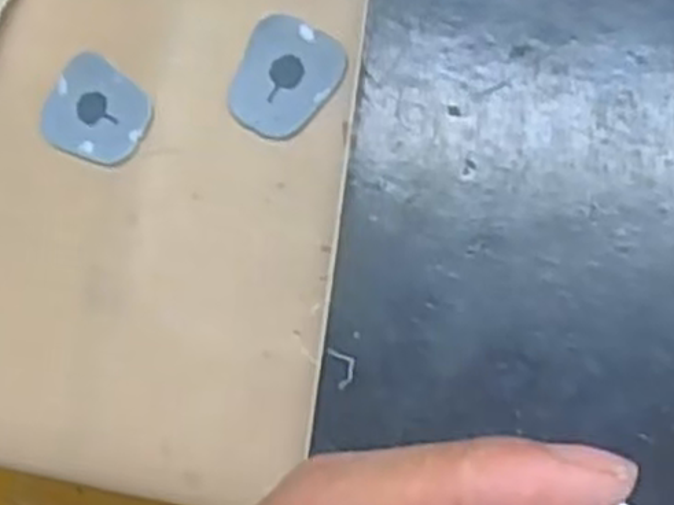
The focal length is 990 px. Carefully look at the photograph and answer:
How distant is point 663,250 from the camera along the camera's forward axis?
27.7cm

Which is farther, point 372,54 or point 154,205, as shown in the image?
point 154,205

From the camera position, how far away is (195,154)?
1.081ft

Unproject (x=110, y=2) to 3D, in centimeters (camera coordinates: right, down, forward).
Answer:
(-7.8, -8.6, 33.8)

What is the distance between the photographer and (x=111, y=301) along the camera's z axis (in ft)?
1.077

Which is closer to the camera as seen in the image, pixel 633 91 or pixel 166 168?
pixel 633 91

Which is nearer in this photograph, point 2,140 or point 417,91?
point 417,91

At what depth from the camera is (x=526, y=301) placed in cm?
28.3

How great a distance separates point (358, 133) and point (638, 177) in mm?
82

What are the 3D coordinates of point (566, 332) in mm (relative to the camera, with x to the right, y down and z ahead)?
(65, 23, 280)

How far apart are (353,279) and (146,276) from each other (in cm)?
7.7

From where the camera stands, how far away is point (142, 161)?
1.086 feet

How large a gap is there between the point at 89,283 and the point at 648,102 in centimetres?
18.5

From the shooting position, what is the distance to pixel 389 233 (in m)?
0.292

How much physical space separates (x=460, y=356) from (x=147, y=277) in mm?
109

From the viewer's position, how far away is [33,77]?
34.0 centimetres

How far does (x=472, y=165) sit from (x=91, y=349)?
14.0cm

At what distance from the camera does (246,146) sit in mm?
327

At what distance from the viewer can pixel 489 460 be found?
0.135 meters

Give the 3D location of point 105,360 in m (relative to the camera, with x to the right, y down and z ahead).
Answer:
(-0.077, 0.036, 0.328)

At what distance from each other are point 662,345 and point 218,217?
14.3 cm
